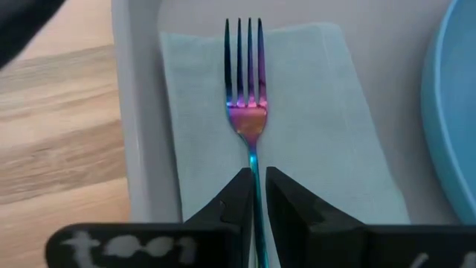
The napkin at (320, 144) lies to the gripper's right.
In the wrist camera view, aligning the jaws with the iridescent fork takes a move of 6 mm to the left and 21 mm up.
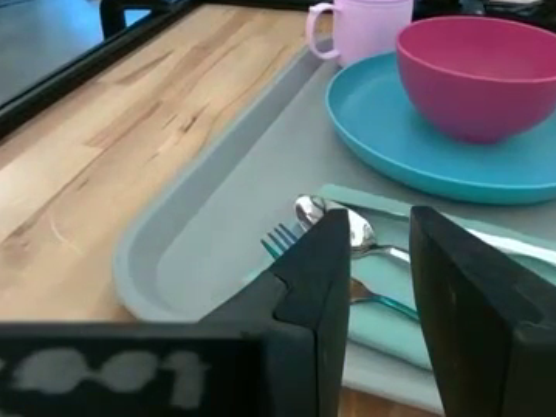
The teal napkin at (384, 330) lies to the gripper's right.
